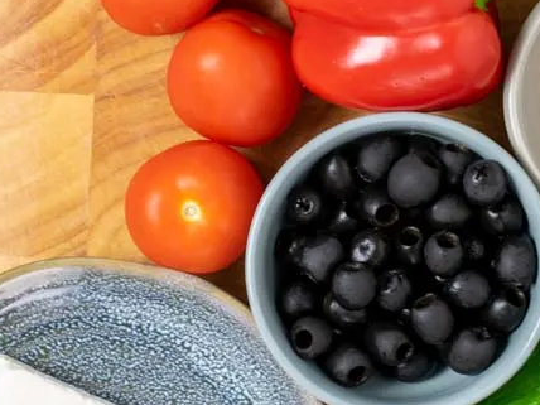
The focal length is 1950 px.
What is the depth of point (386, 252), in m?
0.713
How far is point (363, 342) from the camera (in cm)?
72.0
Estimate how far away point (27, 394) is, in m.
0.746
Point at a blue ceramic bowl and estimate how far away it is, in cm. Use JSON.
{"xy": [380, 387], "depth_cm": 73.3}
